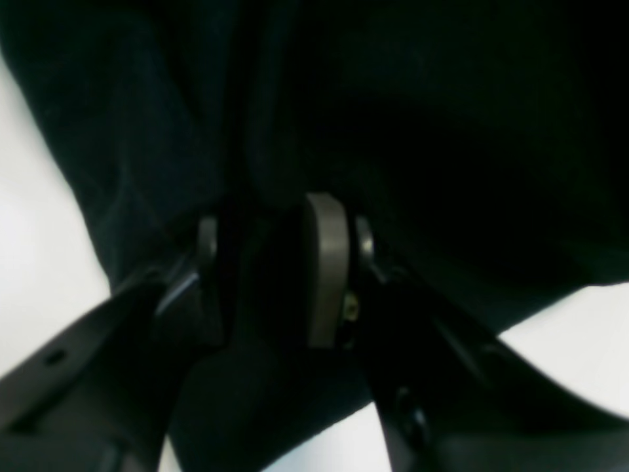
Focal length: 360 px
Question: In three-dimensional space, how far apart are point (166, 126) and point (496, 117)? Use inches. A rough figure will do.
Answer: Approximately 4 in.

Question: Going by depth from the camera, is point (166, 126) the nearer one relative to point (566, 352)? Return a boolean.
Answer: True

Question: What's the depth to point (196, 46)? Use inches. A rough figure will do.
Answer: Approximately 5 in.

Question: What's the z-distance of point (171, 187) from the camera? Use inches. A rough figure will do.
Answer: Approximately 5 in.

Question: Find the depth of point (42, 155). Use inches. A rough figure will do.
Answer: Approximately 5 in.

